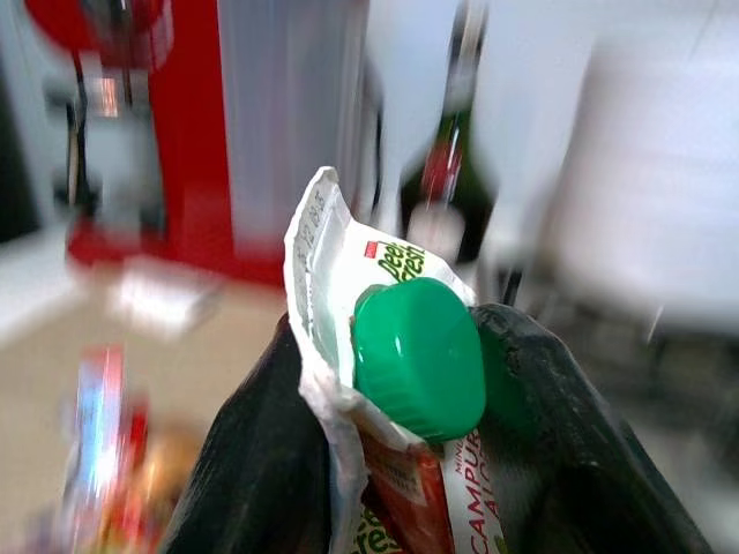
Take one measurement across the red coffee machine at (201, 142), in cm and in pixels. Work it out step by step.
Physical span ≈ 25.6 cm
Endpoints: (71, 142), (361, 142)
Span in the image = 361 - 71 = 290 px
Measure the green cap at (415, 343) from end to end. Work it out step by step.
Physical span ≈ 2.5 cm
Endpoints: (409, 281), (426, 440)
Span in the image = √((426 - 409)² + (440 - 281)²) = 160 px
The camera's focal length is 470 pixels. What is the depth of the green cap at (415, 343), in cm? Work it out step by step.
Distance = focal length × physical span / span in the image = 470 × 2.5 / 160 = 7.3 cm
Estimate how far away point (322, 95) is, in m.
0.37
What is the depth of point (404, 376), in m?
0.07
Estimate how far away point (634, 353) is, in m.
0.32
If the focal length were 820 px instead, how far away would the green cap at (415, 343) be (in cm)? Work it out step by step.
Distance = focal length × physical span / span in the image = 820 × 2.5 / 160 = 12.8 cm
